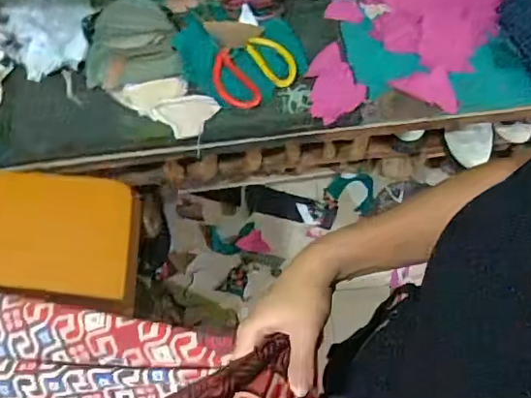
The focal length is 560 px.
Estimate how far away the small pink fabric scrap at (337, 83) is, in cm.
86.4
